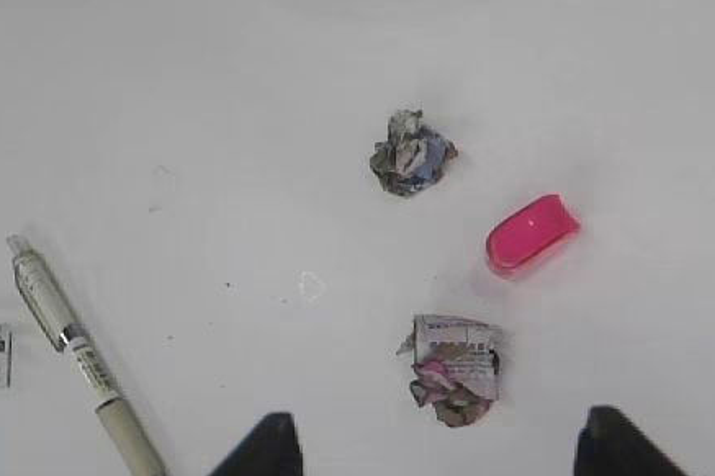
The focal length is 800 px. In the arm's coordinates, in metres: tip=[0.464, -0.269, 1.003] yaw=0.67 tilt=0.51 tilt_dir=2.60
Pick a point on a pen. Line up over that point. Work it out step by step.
Pen: at (85, 370)
Spot straight below the gripper: (523, 348)
Error right in the image ≈ -0.195 m
Error up in the image ≈ -0.009 m
Image right, in the arm's axes = (cos(yaw), sin(yaw)) = (cos(0.67), sin(0.67)) = (0.784, 0.621)
Image up, in the arm's axes = (-sin(yaw), cos(yaw)) = (-0.621, 0.784)
Move = error right × image right + error up × image up = -0.195 × (0.784, 0.621) + (-0.009) × (-0.621, 0.784) = (-0.147, -0.128) m
Goal = tip + move = (0.464, -0.269) + (-0.147, -0.128) = (0.317, -0.397) m
Distance to move = √((-0.147)² + (-0.128)²) = 0.195 m
Lined up before the move (within 0.02 m)? 0.195 ≥ 0.02, so no
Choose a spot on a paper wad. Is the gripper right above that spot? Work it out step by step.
Paper wad: at (454, 367)
Spot straight below the gripper: (523, 348)
Error right in the image ≈ -0.025 m
Error up in the image ≈ -0.006 m
Image right, in the arm's axes = (cos(yaw), sin(yaw)) = (cos(0.67), sin(0.67)) = (0.784, 0.621)
Image up, in the arm's axes = (-sin(yaw), cos(yaw)) = (-0.621, 0.784)
Move = error right × image right + error up × image up = -0.025 × (0.784, 0.621) + (-0.006) × (-0.621, 0.784) = (-0.016, -0.020) m
Goal = tip + move = (0.464, -0.269) + (-0.016, -0.020) = (0.448, -0.289) m
Distance to move = √((-0.016)² + (-0.020)²) = 0.026 m
Lined up (within 0.02 m)? 0.026 ≥ 0.02, so no
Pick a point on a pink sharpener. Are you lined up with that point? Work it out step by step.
Pink sharpener: at (530, 231)
Spot straight below the gripper: (523, 348)
Error right in the image ≈ 0.005 m
Error up in the image ≈ 0.047 m
Image right, in the arm's axes = (cos(yaw), sin(yaw)) = (cos(0.67), sin(0.67)) = (0.784, 0.621)
Image up, in the arm's axes = (-sin(yaw), cos(yaw)) = (-0.621, 0.784)
Move = error right × image right + error up × image up = 0.005 × (0.784, 0.621) + 0.047 × (-0.621, 0.784) = (-0.025, 0.040) m
Goal = tip + move = (0.464, -0.269) + (-0.025, 0.040) = (0.439, -0.229) m
Distance to move = √((-0.025)² + 0.040²) = 0.047 m
Lined up (within 0.02 m)? 0.047 ≥ 0.02, so no
